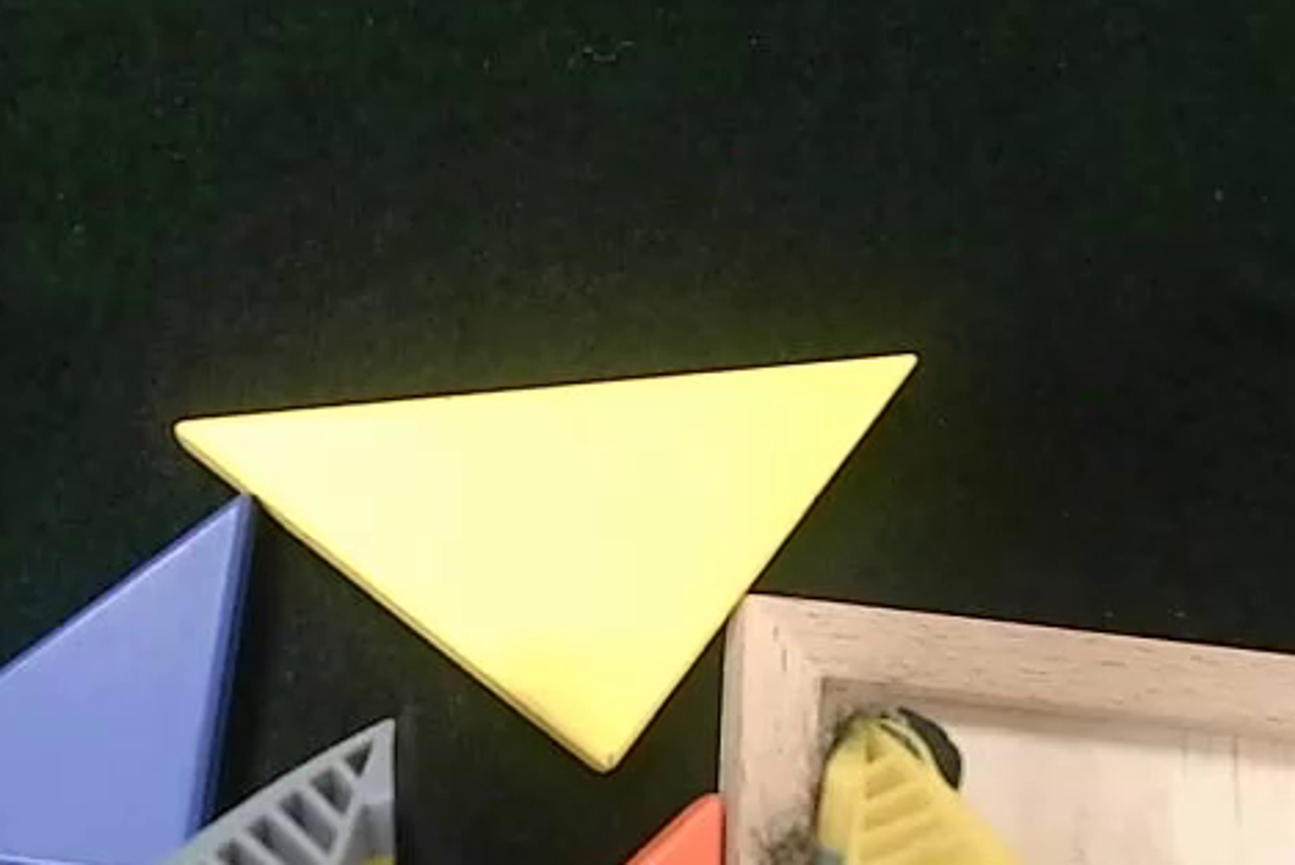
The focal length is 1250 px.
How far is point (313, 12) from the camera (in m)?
0.175
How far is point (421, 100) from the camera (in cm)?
17.3
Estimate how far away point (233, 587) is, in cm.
14.7
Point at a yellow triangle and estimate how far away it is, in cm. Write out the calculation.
Position in the image: (570, 534)
Opposite edges: (544, 387), (577, 753)
Apparent size = √((577 − 544)² + (753 − 387)²) = 367 px
True size ≈ 4.6 cm
Distance from the camera = focal length × true size / apparent size = 1250 × 4.6 / 367 = 15.7 cm
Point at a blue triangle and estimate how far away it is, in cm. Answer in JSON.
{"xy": [73, 769], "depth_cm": 14.1}
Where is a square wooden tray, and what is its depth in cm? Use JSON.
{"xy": [1188, 797], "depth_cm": 15.5}
